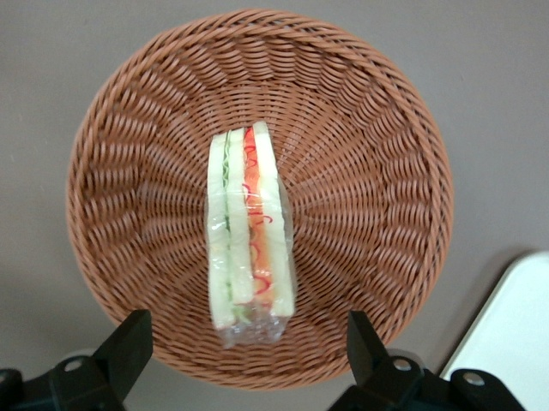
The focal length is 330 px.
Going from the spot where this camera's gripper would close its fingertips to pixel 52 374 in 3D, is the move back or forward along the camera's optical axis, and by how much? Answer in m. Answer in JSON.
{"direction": "back", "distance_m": 0.063}

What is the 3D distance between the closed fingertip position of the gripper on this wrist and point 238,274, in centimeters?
3.3

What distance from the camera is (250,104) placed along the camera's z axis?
0.274 meters

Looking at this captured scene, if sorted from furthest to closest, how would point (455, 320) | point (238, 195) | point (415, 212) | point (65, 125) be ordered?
point (455, 320)
point (65, 125)
point (415, 212)
point (238, 195)

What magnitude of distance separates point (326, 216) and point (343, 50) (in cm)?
13.1

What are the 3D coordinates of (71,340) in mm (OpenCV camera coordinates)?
(-208, 132, 335)

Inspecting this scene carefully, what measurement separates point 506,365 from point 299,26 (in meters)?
0.364

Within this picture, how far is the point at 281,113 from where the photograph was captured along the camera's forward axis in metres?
0.274

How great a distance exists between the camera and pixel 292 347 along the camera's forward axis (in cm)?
29.4

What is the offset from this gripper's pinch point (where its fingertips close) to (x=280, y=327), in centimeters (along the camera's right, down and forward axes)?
(1.4, 1.6, 2.8)

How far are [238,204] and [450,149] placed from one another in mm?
202

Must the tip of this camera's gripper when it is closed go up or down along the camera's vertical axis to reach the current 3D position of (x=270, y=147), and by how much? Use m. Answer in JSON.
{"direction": "up", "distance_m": 0.095}

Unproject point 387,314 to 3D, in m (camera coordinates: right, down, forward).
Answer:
(0.089, 0.085, 0.268)

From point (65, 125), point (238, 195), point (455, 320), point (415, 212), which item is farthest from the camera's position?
point (455, 320)

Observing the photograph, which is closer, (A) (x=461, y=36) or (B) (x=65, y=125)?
(A) (x=461, y=36)

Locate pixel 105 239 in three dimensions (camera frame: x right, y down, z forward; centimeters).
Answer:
(-14.1, 2.4, 27.3)

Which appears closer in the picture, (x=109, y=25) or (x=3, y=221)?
(x=109, y=25)

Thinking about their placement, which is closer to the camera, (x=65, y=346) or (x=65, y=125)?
(x=65, y=125)

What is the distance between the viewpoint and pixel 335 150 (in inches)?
11.00

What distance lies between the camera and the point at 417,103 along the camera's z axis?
22.8 centimetres

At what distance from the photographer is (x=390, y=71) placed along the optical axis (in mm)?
224

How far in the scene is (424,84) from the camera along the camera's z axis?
282 millimetres

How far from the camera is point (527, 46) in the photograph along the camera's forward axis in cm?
27.5

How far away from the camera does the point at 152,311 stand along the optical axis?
0.946 ft

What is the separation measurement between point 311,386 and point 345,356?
0.315 ft

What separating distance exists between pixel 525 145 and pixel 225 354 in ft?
1.055

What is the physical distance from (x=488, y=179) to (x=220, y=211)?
0.243 m
